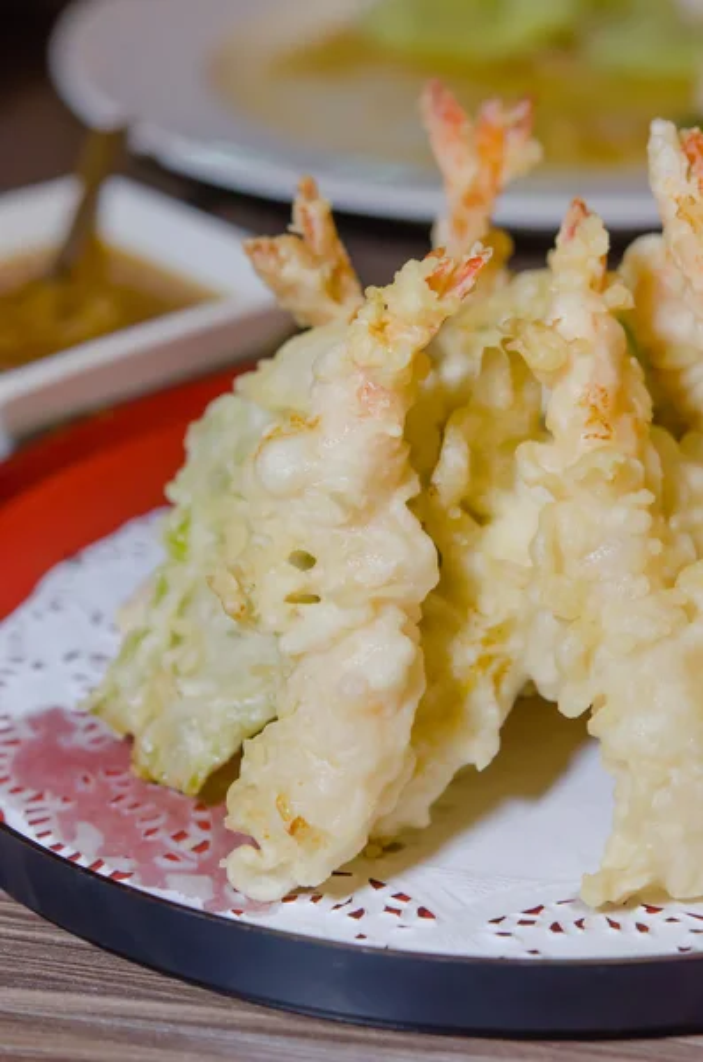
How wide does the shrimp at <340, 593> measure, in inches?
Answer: around 1.3 inches
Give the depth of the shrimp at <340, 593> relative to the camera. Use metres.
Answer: around 0.395 metres
